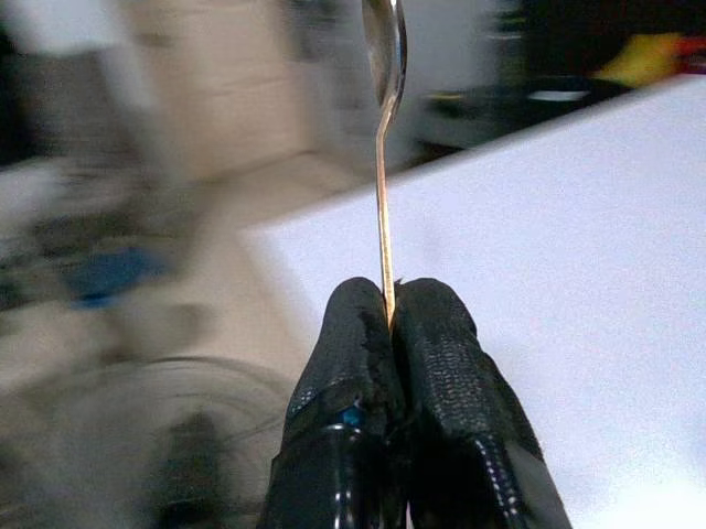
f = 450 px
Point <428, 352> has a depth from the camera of 7 centimeters.
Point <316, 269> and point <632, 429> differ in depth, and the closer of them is point <632, 429>.
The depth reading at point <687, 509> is 19 centimeters.
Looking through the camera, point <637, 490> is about 20 centimeters away.
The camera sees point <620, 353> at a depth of 26 centimeters.
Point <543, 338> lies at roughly 28 centimeters from the camera.
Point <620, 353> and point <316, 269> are 23 centimeters apart.
